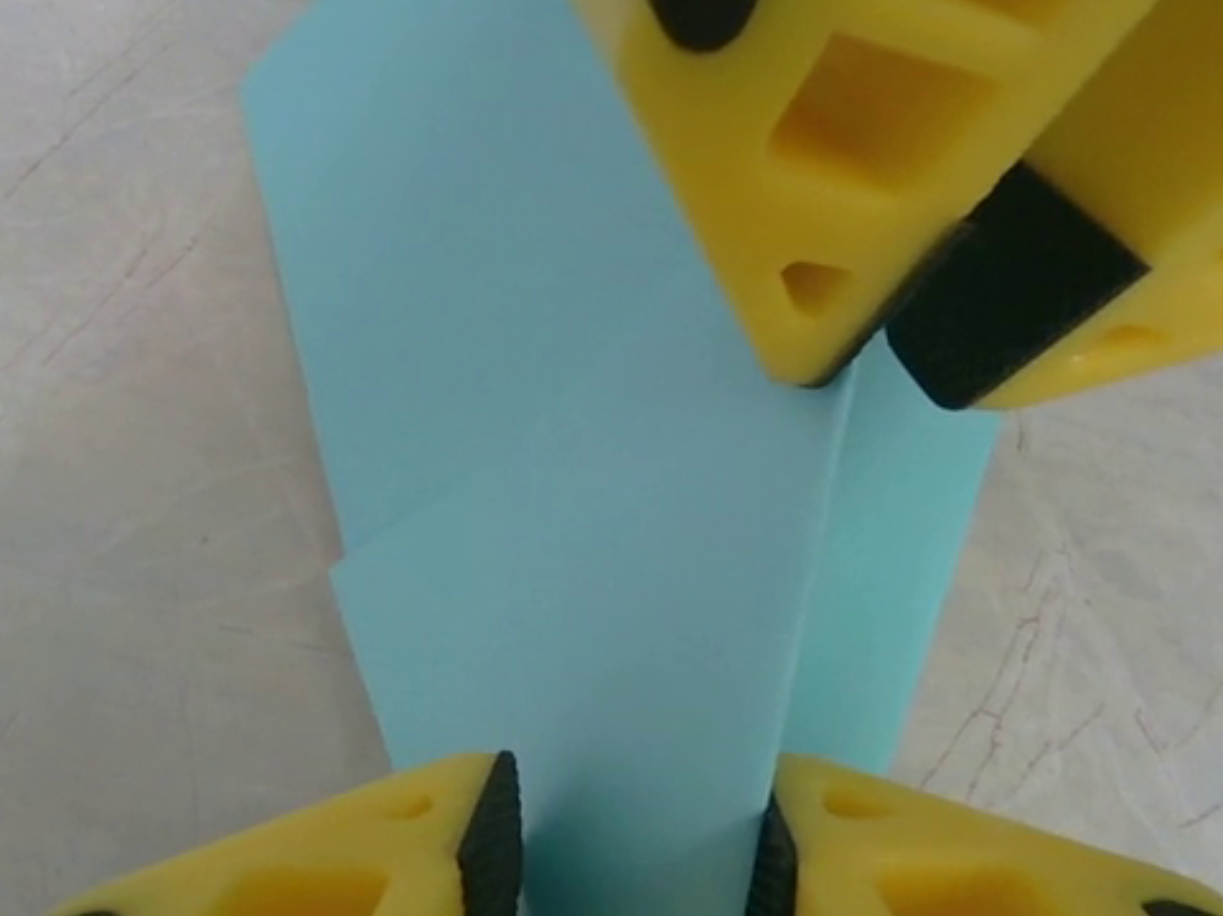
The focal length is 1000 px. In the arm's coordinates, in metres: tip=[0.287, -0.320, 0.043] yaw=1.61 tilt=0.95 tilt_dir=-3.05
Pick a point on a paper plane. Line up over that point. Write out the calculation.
Paper plane: at (583, 454)
Spot straight below the gripper: (628, 811)
Error right in the picture ~ -0.006 m
Error up in the picture ~ 0.038 m
Picture right, in the arm's axes = (cos(yaw), sin(yaw)) = (cos(1.61), sin(1.61)) = (-0.039, 0.999)
Picture up, in the arm's axes = (-sin(yaw), cos(yaw)) = (-0.999, -0.039)
Move = error right * picture right + error up * picture up = -0.006 * (-0.039, 0.999) + 0.038 * (-0.999, -0.039) = (-0.038, -0.007) m
New position = tip + move = (0.287, -0.320) + (-0.038, -0.007) = (0.249, -0.327) m
Length of the move = sqrt((-0.038)**2 + (-0.007)**2) = 0.039 m
Lined up to begin with (within 0.02 m)? 0.039 >= 0.02, so no
